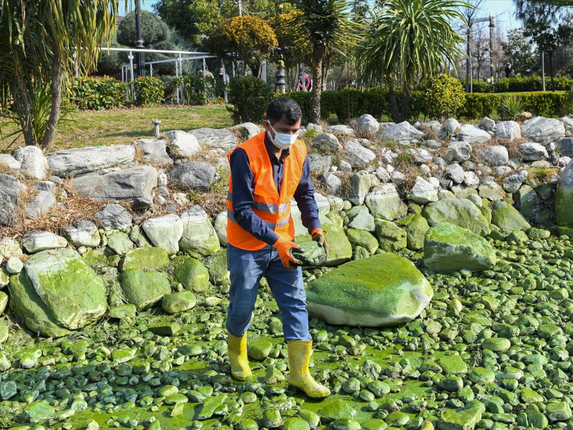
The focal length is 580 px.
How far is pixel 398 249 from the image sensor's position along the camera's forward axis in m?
7.17

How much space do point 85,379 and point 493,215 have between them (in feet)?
19.7

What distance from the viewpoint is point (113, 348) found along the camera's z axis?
15.2ft

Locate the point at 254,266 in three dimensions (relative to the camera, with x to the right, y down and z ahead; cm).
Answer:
(-20, 32, 360)

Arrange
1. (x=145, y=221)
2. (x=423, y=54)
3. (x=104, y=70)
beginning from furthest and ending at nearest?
(x=104, y=70)
(x=423, y=54)
(x=145, y=221)

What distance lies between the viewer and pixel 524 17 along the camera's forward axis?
1968 centimetres

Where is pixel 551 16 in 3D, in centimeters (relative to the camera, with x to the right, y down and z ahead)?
(926, -694, 2034)

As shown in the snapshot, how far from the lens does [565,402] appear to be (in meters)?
3.56

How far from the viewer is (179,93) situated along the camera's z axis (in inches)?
551

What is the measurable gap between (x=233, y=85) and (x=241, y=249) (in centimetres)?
606

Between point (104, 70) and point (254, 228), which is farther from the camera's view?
point (104, 70)

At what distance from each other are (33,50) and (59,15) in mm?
823

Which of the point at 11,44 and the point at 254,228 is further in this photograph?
the point at 11,44

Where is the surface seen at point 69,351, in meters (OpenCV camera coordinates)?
(-1.74, 1.09, 4.58)

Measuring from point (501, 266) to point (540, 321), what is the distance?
150 centimetres

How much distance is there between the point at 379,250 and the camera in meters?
7.07

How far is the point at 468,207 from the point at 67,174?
5.08 meters

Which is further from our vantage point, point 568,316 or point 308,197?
point 568,316

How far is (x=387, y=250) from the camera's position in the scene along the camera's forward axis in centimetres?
710

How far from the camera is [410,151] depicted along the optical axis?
855cm

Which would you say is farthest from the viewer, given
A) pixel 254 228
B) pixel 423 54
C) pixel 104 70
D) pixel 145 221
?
pixel 104 70

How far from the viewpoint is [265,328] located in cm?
495

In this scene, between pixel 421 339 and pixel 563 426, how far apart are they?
1419 millimetres
